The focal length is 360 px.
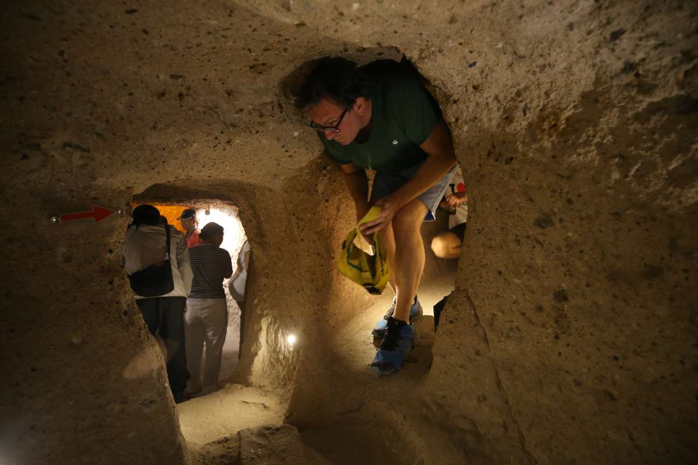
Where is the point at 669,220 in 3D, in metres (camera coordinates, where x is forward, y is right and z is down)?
(0.90, 0.79, -0.03)

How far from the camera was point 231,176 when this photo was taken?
1.85 meters

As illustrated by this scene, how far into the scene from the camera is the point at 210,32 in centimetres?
112

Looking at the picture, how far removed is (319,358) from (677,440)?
1544 mm

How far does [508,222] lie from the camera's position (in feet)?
3.94

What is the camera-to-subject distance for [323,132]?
67.7 inches

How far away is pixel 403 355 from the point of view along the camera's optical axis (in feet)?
5.98

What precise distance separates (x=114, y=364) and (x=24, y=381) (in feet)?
0.76

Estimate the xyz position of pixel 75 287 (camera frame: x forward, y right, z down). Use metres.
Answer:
(1.19, -0.90, 0.18)

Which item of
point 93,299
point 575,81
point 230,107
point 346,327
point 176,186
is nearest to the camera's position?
point 575,81

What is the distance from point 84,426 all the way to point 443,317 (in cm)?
129

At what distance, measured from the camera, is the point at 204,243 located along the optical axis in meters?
3.99

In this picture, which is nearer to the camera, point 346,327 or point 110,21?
point 110,21

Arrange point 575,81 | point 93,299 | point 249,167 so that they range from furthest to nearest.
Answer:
point 249,167 → point 93,299 → point 575,81

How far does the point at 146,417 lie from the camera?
1301 millimetres

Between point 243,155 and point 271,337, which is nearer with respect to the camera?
point 243,155

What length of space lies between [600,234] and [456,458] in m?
0.98

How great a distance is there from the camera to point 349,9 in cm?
98

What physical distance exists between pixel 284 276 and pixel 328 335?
50cm

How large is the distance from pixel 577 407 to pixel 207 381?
3939 mm

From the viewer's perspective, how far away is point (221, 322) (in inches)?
155

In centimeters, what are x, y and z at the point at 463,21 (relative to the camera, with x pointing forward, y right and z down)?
(105, 33, -61)

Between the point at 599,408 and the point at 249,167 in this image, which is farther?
the point at 249,167
